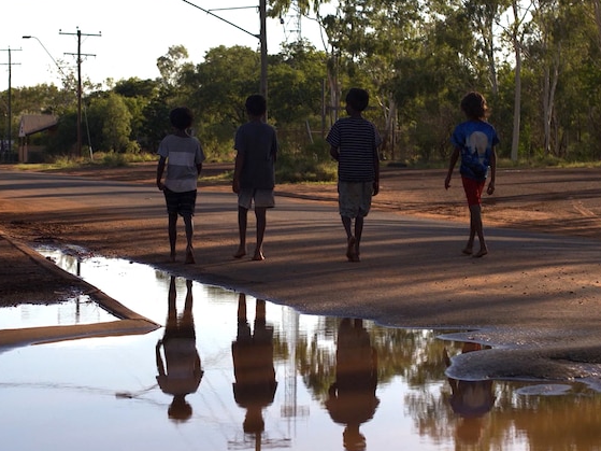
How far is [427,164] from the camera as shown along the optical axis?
60.3 metres

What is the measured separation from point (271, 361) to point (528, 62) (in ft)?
204

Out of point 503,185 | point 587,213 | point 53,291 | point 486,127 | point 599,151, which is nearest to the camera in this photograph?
point 53,291

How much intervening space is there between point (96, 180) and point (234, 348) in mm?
43109

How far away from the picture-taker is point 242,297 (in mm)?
10274

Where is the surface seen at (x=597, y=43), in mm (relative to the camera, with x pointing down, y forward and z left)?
(-10498, 68979, -17131)

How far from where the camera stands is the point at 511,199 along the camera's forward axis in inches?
1171

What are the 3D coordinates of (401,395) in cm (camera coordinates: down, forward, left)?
(90, 627, -53)

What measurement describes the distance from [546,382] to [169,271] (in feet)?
21.1

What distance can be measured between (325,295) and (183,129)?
11.8 feet

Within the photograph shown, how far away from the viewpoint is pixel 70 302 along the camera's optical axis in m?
9.69

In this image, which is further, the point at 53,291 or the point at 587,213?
the point at 587,213

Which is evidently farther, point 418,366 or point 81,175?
point 81,175

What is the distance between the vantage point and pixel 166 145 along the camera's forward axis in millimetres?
12886

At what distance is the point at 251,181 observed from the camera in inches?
513

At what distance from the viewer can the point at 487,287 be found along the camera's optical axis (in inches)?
416

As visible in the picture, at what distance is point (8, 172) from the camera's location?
65.9m

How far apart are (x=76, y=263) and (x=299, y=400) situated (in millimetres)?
7809

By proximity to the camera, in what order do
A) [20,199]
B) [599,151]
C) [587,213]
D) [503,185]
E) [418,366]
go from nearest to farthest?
[418,366] → [587,213] → [20,199] → [503,185] → [599,151]

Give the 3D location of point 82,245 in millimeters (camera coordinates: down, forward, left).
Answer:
(278, 15972, 2972)

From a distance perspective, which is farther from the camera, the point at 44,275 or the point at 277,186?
the point at 277,186

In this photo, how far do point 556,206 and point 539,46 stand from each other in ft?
125

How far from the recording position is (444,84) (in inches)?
2617
